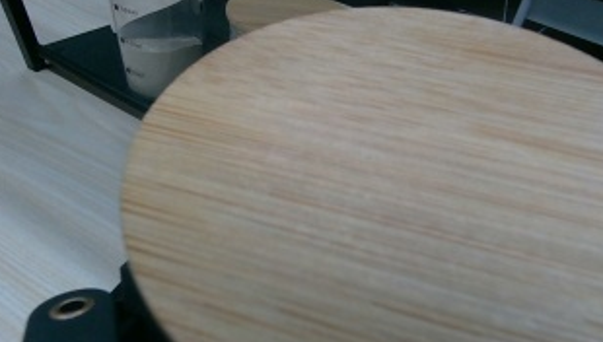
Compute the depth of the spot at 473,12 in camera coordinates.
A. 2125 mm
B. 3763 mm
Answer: A.
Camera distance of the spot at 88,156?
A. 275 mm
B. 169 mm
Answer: A.
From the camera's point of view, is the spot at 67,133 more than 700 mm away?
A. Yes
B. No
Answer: B.
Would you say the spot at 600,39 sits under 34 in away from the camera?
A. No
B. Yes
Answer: A.
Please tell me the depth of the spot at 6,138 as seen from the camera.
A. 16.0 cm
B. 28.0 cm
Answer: B.
